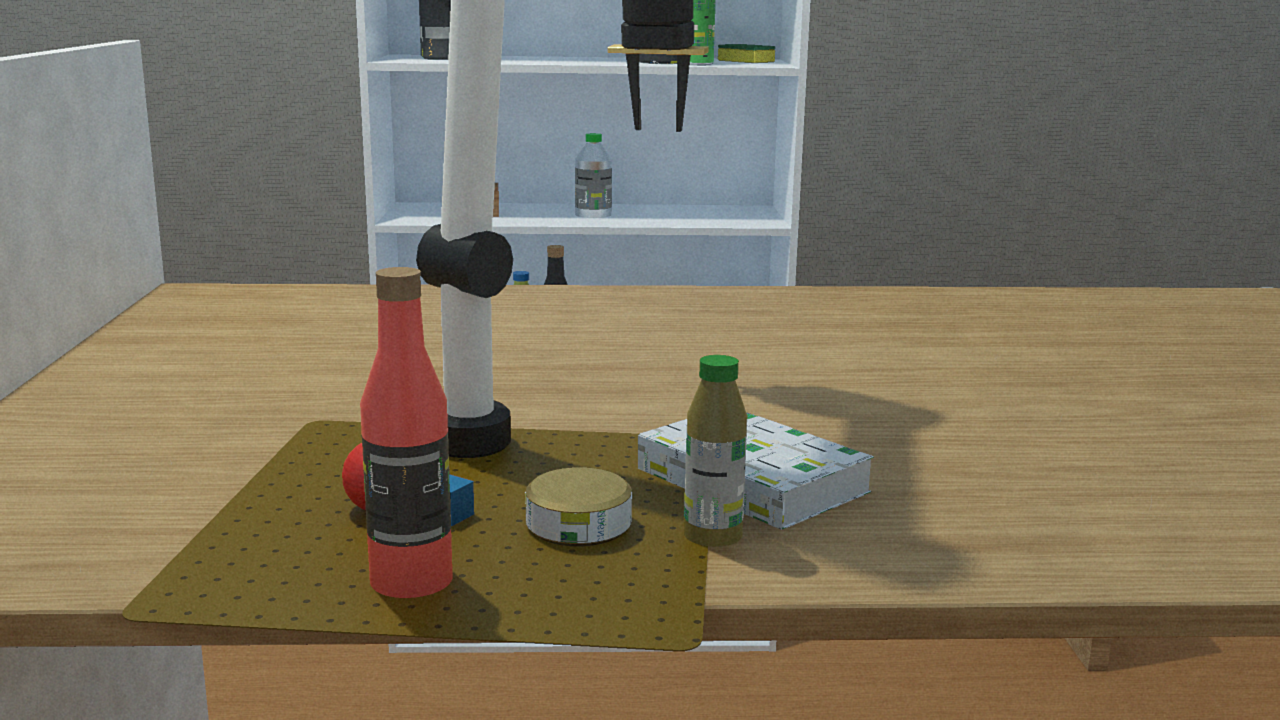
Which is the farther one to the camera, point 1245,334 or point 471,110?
point 1245,334

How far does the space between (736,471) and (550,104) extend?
1.514 m

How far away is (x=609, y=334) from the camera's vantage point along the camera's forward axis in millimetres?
1544

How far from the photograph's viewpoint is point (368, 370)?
4.558 feet

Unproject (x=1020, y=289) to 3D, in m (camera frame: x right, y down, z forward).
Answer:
(0.554, -0.103, 1.803)

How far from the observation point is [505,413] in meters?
1.155

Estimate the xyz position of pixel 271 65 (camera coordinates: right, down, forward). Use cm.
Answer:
(-113.7, -90.9, 381.9)

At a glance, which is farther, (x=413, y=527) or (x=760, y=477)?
(x=760, y=477)

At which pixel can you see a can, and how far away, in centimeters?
[578, 506], 95.5 centimeters

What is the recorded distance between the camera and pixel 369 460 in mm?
860

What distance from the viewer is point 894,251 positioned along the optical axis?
405.9 cm

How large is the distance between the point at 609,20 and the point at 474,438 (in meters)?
1.364

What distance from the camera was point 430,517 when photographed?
871 mm

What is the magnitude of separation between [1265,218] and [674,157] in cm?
261.4

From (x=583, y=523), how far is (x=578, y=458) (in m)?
0.190

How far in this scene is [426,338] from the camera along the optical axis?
1.515m

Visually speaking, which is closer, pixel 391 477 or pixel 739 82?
pixel 391 477

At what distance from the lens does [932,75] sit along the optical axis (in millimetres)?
3895
